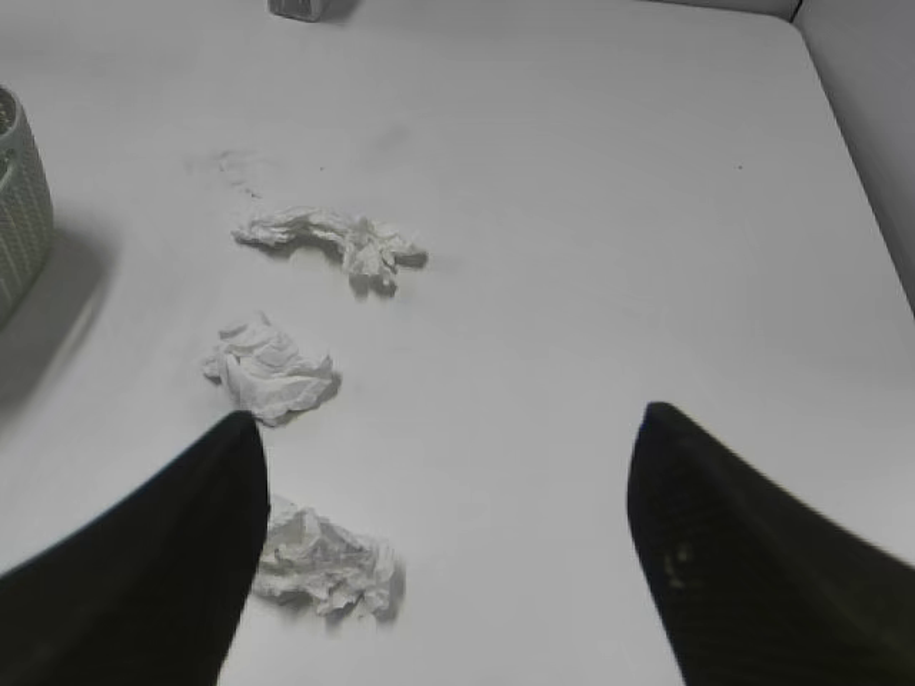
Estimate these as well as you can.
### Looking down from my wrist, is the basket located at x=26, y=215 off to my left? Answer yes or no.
yes

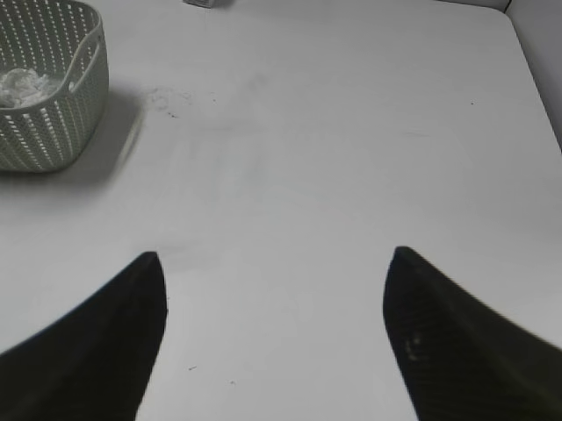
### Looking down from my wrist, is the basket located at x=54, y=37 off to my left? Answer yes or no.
yes

